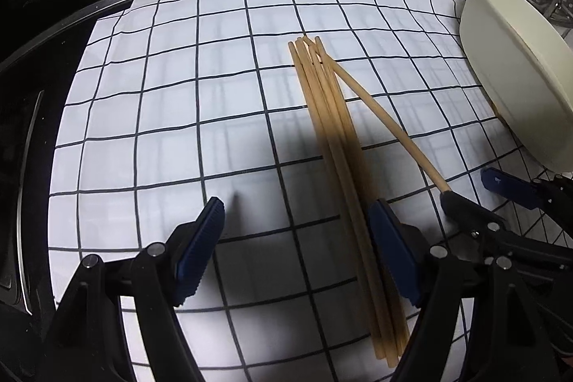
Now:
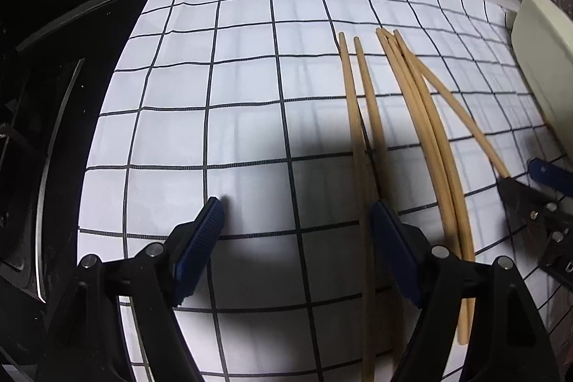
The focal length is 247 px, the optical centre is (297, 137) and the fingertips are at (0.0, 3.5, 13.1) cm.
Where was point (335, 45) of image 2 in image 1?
[253, 60]
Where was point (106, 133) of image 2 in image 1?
[63, 162]
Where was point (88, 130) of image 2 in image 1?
[47, 161]
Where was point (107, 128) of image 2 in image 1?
[61, 158]
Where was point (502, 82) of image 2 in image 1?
[442, 77]
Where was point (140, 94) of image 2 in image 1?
[85, 126]
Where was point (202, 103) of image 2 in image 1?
[134, 130]
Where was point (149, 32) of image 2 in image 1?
[92, 64]
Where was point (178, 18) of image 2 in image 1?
[116, 48]
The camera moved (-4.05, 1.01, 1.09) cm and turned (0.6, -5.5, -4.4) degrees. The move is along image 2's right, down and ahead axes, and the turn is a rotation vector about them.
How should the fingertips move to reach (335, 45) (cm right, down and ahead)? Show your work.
Match in image 1: (253, 60)
Lens distortion: too large to triangulate
Depth ≈ 17.7 cm
Right of the camera ≈ 2.9 cm
Down from the camera ≈ -7.0 cm
From the fingertips = (right, down, depth) − fingertips = (2.9, -7.0, 17.7) − (0.0, 3.5, 13.1) = (2.9, -10.5, 4.6) cm
If I closed now, would that point be between the fingertips? no
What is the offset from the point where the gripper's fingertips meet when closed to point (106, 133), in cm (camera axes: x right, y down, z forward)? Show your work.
Match in image 1: (63, 162)
Lens distortion: too large to triangulate
Depth ≈ 12.5 cm
Right of the camera ≈ -12.4 cm
Down from the camera ≈ -0.3 cm
From the fingertips = (right, down, depth) − fingertips = (-12.4, -0.3, 12.5) − (0.0, 3.5, 13.1) = (-12.4, -3.8, -0.6) cm
If I closed now, would that point be between the fingertips? no
